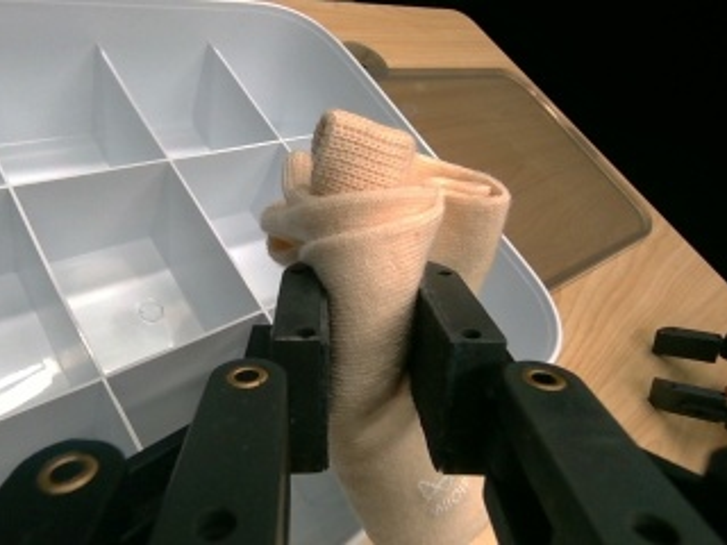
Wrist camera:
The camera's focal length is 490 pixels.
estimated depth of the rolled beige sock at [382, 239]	8.3 cm
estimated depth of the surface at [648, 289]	45.2 cm
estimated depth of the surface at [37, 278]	16.9 cm
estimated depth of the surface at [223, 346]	18.4 cm
